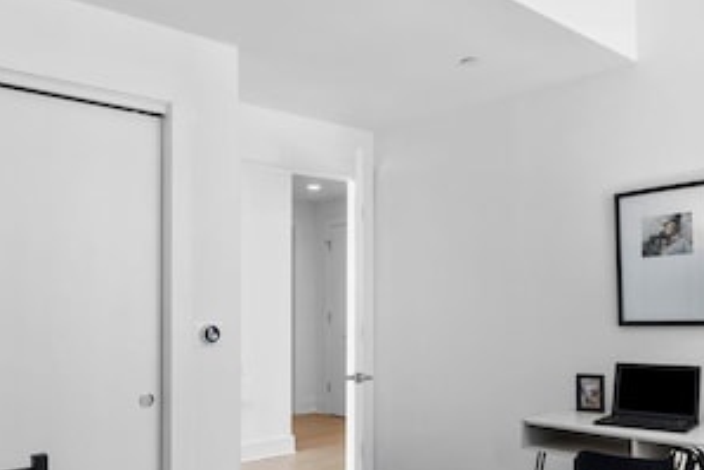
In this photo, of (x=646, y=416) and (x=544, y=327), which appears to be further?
(x=544, y=327)

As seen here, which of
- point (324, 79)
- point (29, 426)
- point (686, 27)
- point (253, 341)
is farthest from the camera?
point (253, 341)

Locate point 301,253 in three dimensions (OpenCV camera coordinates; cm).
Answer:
(-52, 23, 755)

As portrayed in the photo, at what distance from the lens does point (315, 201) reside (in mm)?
7625

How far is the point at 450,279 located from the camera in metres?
4.09

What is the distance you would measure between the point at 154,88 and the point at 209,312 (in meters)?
0.93

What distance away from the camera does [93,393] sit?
272 centimetres

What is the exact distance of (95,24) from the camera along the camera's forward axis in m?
2.82

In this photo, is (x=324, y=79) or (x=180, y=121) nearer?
(x=180, y=121)

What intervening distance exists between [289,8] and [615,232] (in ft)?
5.79

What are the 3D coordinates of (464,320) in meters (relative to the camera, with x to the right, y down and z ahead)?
(0.65, 0.50, 3.98)

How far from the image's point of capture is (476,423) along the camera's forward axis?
3860mm

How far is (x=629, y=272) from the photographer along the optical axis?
3.19 meters

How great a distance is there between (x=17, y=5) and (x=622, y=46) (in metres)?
2.44

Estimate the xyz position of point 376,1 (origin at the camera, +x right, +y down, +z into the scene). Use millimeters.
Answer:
(99, -842, 2691)

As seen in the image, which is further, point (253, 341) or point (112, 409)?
point (253, 341)

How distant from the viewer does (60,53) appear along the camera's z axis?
271 centimetres

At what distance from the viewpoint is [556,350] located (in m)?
3.49

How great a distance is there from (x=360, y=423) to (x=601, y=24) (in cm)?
225

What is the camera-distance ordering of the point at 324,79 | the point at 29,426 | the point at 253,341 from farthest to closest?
the point at 253,341 > the point at 324,79 > the point at 29,426

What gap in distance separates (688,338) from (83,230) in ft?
8.30

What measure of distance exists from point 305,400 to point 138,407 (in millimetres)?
4780

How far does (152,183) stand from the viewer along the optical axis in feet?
9.73
